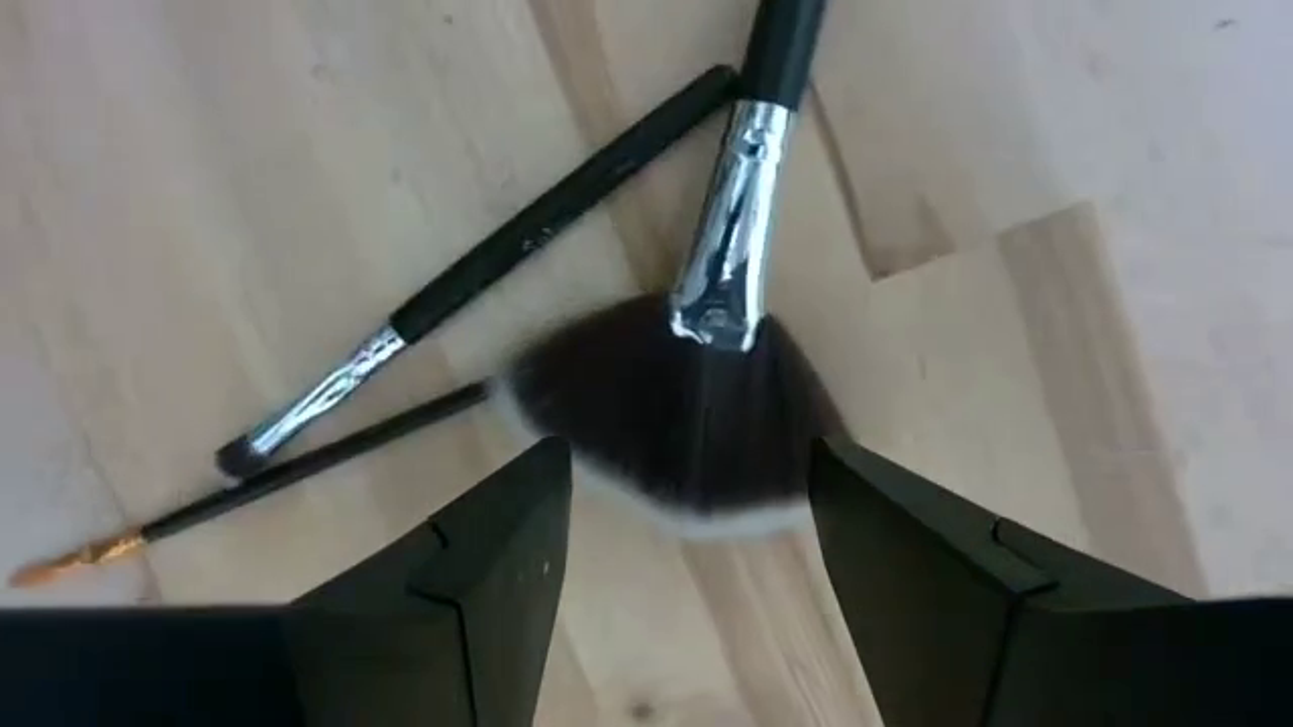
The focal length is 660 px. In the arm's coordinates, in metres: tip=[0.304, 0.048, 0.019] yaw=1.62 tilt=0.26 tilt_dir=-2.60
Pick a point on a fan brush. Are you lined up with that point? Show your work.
Fan brush: at (695, 412)
Spot straight below the gripper: (711, 434)
Error right in the image ≈ -0.003 m
Error up in the image ≈ 0.004 m
Image right, in the arm's axes = (cos(yaw), sin(yaw)) = (cos(1.62), sin(1.62)) = (-0.049, 0.999)
Image up, in the arm's axes = (-sin(yaw), cos(yaw)) = (-0.999, -0.049)
Move = error right × image right + error up × image up = -0.003 × (-0.049, 0.999) + 0.004 × (-0.999, -0.049) = (-0.004, -0.003) m
Goal = tip + move = (0.304, 0.048) + (-0.004, -0.003) = (0.300, 0.045) m
Length of the move = √((-0.004)² + (-0.003)²) = 0.005 m
Lined up (within 0.02 m)? 0.005 < 0.02, so yes
